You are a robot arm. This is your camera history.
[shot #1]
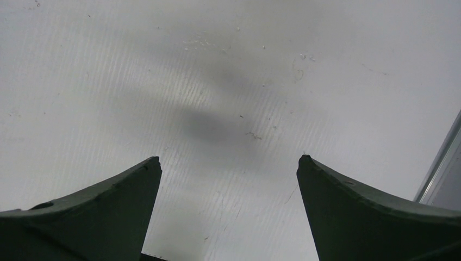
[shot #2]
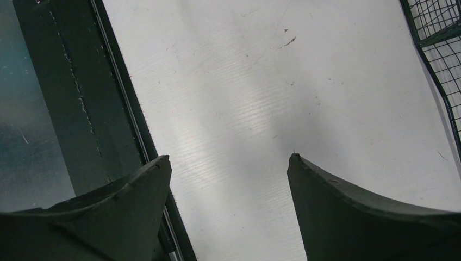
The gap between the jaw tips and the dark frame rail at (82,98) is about 32.8 centimeters.
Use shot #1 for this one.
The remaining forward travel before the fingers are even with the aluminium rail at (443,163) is 5.8 centimeters.
